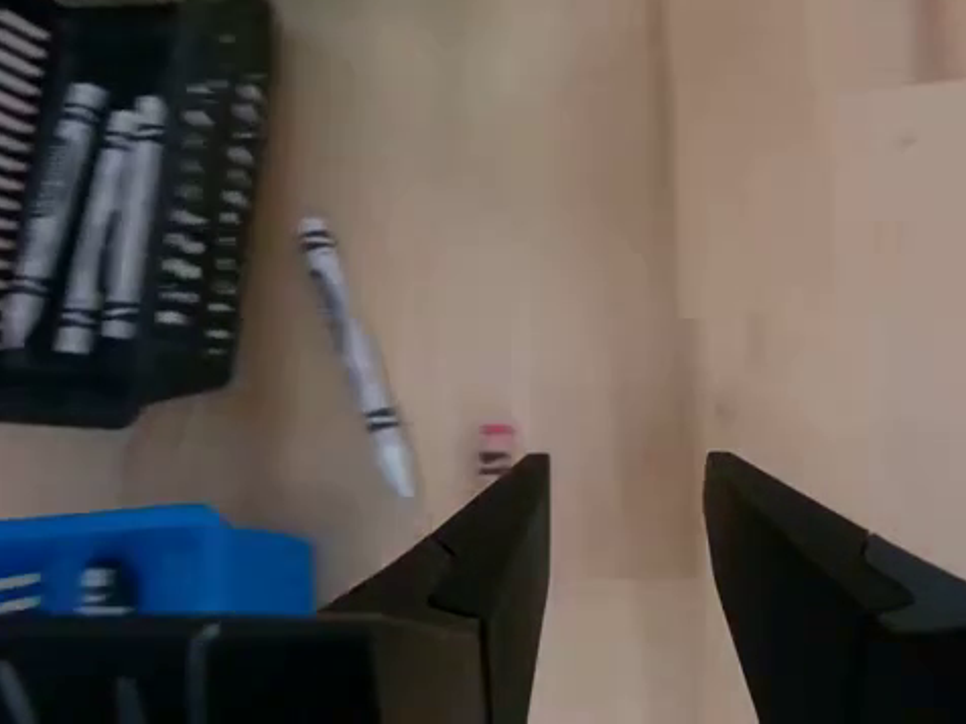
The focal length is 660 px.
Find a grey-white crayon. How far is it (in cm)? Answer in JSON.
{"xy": [86, 96], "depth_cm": 22.0}
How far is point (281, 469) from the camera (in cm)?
20.4
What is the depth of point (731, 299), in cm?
18.9
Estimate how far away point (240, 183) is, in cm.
20.9
